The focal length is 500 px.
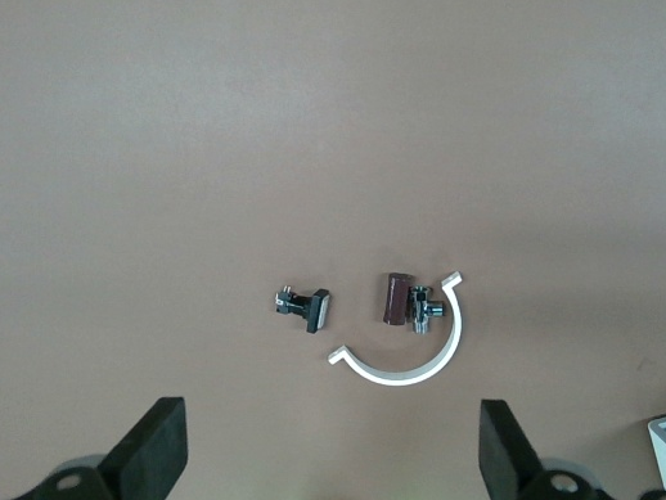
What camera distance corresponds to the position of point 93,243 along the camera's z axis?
0.660m

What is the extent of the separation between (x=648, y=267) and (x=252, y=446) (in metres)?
0.570

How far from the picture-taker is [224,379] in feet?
2.230

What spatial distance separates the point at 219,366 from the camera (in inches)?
26.64

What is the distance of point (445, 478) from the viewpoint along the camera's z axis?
0.678 metres

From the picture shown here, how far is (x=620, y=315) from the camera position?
2.007ft

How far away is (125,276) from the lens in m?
0.665

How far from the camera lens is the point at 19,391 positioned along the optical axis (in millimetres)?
711

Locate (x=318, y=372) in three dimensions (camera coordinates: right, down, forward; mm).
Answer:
(-19, 161, 665)

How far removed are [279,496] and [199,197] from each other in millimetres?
428

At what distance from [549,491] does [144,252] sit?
0.626 meters

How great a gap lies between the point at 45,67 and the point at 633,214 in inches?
29.19

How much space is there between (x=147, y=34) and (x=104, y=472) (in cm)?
59.9

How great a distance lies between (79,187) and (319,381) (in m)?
0.396

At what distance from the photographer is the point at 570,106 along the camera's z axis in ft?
1.869

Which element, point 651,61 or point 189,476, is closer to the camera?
point 651,61

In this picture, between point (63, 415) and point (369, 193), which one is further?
point (63, 415)

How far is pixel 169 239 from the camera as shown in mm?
649

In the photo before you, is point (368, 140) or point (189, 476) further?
point (189, 476)

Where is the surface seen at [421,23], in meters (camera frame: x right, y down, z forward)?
(0.103, -0.264, 0.569)

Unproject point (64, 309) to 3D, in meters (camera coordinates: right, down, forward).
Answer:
(-0.354, 0.078, 0.682)
